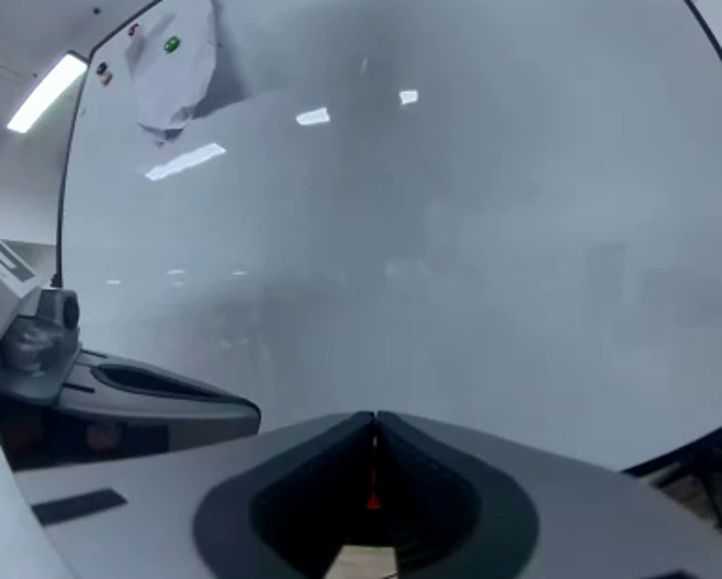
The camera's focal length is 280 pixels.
1. Distance of pixel (299, 225) from camera < 7 in? Answer yes or no.
No.
2. Distance of pixel (127, 169) from camera < 6 in? Answer yes or no.
No.
3. Distance of pixel (269, 464) from camera < 1 in? Answer yes or no.
No.
4. Distance of pixel (305, 426) from camera < 5 in? Answer yes or no.
Yes.
5. Distance of pixel (142, 141) from camera < 30 in? Answer yes or no.
Yes.
6. Distance of pixel (558, 178) from camera < 3.9 in? Answer yes or no.
No.
7. Quick check: how far is pixel (127, 169) from pixel (305, 426)?
19.1 in.
8. Can you tell how far pixel (140, 77) is from the camera?
13.4 in.
